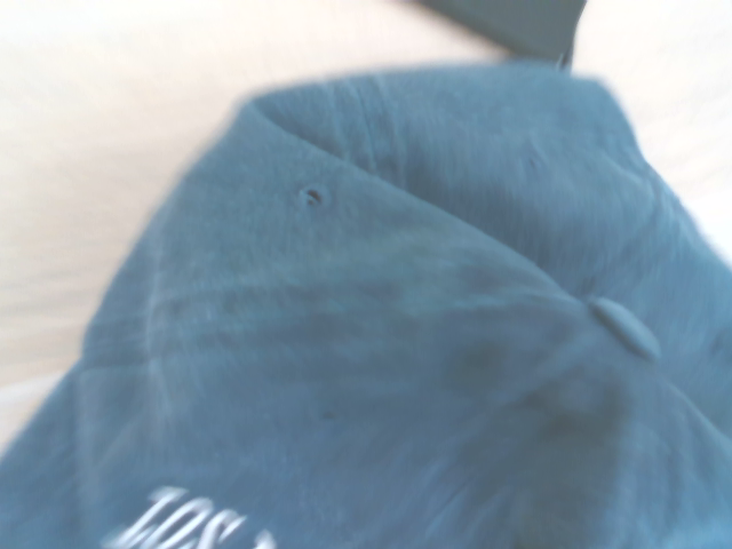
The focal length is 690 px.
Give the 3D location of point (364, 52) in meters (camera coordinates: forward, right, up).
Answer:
(0.262, 0.000, 0.084)

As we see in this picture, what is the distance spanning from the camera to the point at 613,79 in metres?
0.286

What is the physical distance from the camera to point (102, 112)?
24.0cm

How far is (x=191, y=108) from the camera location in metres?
0.246

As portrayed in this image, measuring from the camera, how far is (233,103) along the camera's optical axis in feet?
0.818

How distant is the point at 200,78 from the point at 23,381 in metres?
0.119

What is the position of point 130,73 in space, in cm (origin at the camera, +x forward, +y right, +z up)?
(24.3, -8.1, 7.0)

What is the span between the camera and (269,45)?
25.5cm

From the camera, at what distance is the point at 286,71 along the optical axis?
0.837ft

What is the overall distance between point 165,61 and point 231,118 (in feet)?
0.098

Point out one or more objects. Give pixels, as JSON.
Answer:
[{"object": "cap", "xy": [390, 344]}]

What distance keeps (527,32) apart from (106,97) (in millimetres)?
163

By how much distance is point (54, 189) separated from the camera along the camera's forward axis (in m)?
0.235

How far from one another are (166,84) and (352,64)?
68 mm

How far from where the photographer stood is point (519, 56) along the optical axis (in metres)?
0.281
